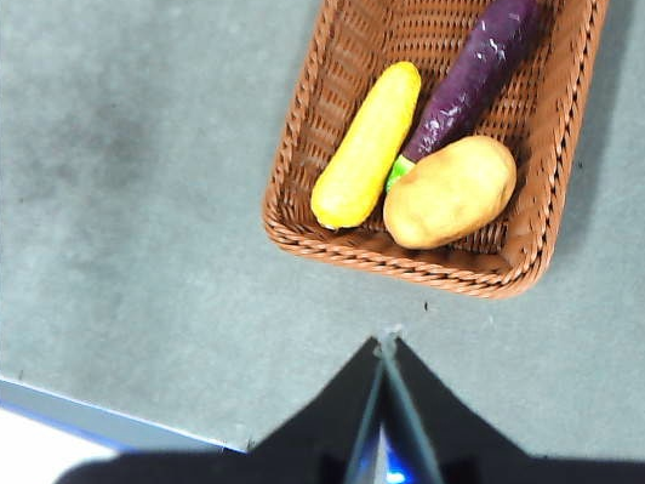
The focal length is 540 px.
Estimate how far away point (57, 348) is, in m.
0.455
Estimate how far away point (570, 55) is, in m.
0.358
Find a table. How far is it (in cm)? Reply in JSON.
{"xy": [140, 194], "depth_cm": 47.1}
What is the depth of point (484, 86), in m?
0.375
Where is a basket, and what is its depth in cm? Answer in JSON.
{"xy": [358, 244], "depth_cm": 36.4}
